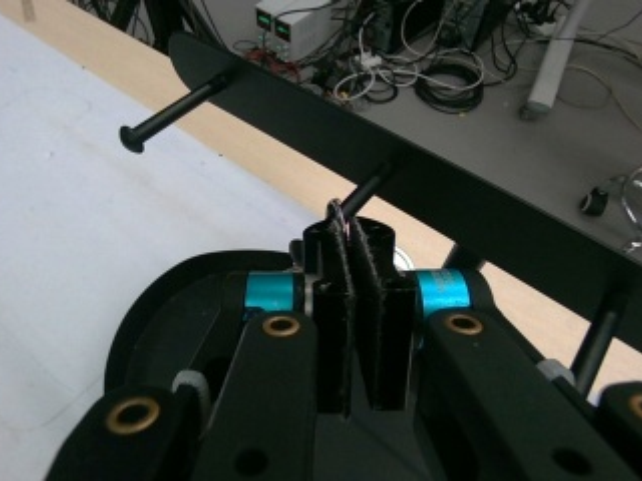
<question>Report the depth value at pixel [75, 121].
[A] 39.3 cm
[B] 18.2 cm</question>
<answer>[A]</answer>
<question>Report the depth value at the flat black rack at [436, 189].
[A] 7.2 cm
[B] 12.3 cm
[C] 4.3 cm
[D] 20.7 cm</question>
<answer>[B]</answer>
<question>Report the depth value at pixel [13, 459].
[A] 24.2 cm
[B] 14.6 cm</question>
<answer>[A]</answer>
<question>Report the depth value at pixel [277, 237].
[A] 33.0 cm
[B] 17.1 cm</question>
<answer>[A]</answer>
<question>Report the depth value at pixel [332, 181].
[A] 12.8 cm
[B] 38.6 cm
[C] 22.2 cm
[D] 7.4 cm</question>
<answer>[B]</answer>
